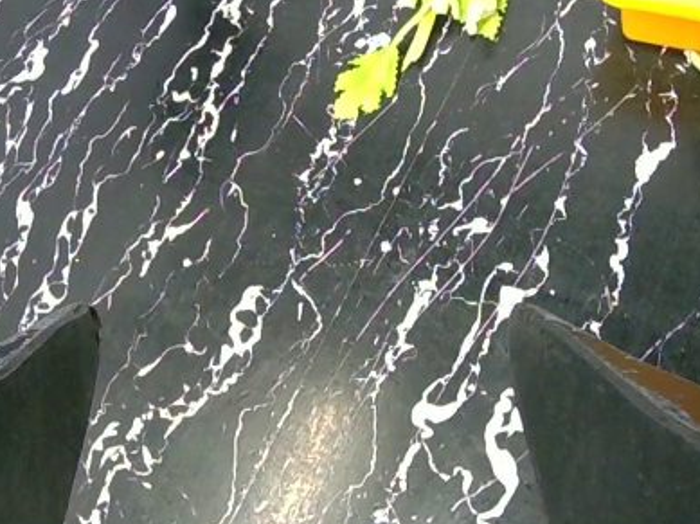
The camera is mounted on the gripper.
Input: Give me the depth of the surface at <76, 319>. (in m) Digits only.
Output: 0.134
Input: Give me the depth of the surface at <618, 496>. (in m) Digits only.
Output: 0.100
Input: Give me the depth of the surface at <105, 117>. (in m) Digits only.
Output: 0.530
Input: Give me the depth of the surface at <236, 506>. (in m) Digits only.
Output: 0.406
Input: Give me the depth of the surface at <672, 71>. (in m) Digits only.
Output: 0.406
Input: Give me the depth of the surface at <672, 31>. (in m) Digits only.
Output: 0.388
